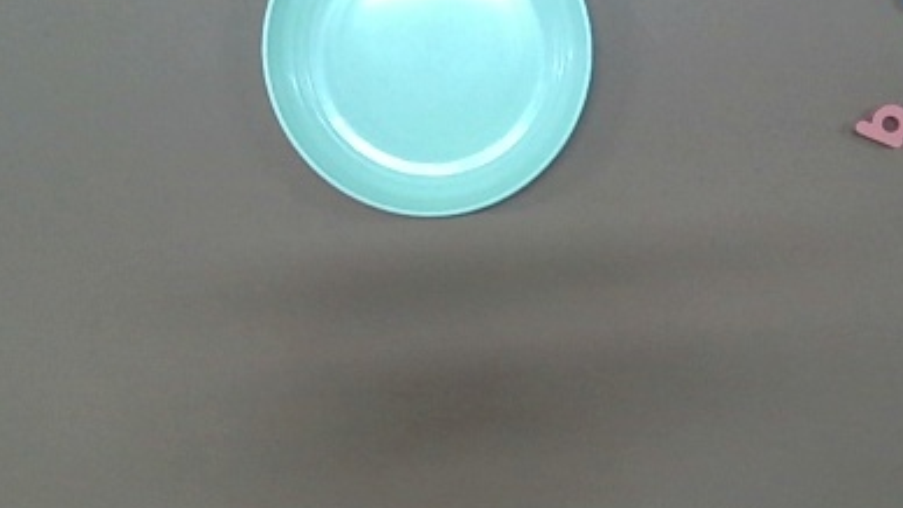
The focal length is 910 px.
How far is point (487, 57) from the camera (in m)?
0.562
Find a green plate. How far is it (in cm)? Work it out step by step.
Location: (427, 29)
Edge pixels: (264, 50), (589, 50)
Size in the image = 589 − 264 = 325 px
Physical size ≈ 19.7 cm
Depth = focal length × physical size / size in the image = 910 × 19.7 / 325 = 55.2 cm
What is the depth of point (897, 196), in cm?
58.0
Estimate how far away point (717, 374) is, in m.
0.598
